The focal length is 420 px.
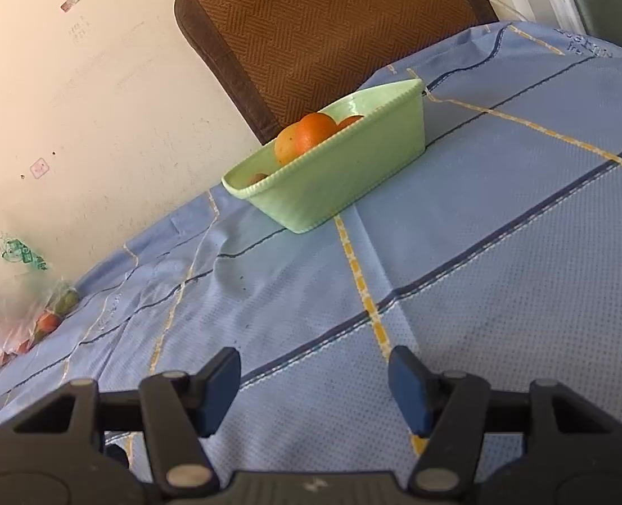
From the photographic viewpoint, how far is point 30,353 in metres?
0.53

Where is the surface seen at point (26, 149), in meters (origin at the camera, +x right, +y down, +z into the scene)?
(-0.454, -0.167, 0.545)

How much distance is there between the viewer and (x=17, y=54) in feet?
1.56

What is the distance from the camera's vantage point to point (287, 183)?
0.28m

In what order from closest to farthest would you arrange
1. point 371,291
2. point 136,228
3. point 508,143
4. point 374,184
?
point 371,291, point 508,143, point 374,184, point 136,228

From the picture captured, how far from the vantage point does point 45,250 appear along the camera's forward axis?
2.045 ft

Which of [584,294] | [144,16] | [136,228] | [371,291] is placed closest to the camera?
[584,294]

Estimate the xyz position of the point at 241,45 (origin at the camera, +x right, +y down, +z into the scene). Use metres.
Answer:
(-0.091, -0.270, 0.494)

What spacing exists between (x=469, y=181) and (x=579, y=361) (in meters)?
0.15

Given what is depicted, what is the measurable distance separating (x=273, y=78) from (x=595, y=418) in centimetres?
53.7

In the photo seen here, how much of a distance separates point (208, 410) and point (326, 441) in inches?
3.00

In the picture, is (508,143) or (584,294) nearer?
(584,294)

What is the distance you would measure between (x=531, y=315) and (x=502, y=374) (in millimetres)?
28

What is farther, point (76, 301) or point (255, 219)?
point (76, 301)

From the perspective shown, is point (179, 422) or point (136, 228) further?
point (136, 228)

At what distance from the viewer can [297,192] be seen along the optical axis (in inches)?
11.55

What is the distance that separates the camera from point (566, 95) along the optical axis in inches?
10.56

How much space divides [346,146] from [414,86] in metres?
0.07

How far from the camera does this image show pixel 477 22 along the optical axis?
0.50 m

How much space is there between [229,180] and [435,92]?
254 mm

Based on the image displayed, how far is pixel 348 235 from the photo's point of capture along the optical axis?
10.76 inches

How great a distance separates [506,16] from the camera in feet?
1.63

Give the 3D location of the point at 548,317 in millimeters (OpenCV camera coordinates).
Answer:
(89, 24, 138)
